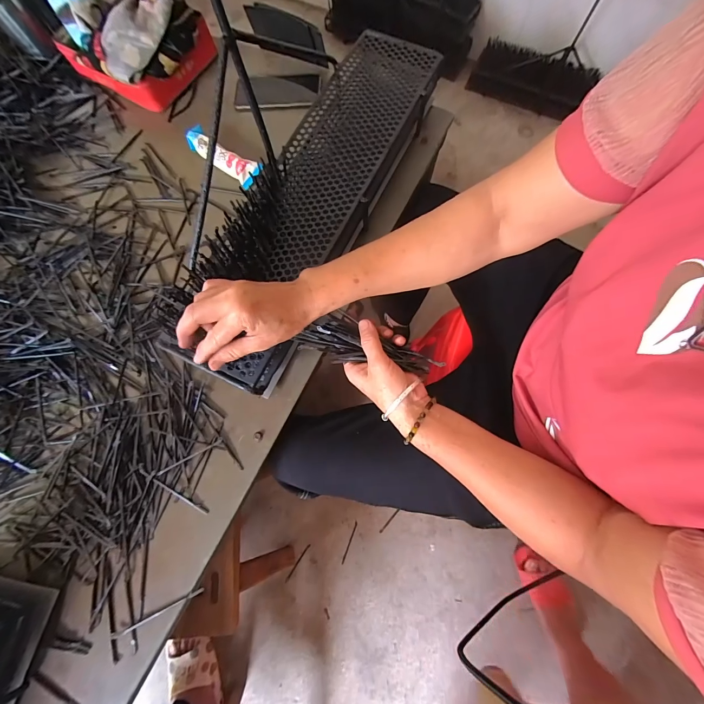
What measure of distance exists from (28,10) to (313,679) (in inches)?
63.47

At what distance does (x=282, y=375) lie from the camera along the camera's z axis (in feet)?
1.536

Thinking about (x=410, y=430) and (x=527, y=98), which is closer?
(x=410, y=430)

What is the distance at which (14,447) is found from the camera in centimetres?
45.4

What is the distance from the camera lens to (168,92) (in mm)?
625

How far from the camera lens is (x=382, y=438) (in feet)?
1.477

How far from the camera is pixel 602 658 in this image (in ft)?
2.482

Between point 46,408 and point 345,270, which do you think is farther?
point 46,408

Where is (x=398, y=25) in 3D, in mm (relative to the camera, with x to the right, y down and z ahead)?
(181, -1258, 1237)

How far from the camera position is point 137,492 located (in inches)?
16.96

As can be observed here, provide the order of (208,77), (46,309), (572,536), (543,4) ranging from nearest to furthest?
1. (572,536)
2. (46,309)
3. (208,77)
4. (543,4)

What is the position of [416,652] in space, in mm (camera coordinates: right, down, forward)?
(168, 778, 831)

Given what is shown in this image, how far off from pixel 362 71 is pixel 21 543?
0.841 meters

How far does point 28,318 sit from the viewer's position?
1.647 feet

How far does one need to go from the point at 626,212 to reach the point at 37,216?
820mm

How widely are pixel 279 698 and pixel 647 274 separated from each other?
1.164 m

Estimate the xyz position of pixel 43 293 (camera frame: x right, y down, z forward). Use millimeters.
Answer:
(-498, -94, 517)

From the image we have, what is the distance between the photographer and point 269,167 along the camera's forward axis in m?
0.441

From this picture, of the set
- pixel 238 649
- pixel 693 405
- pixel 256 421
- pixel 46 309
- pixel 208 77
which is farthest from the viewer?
pixel 238 649

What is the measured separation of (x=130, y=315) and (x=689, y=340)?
63.4cm

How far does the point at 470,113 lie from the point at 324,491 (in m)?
1.569

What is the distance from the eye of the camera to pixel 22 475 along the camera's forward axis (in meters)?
0.447

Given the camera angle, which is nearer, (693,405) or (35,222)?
(693,405)
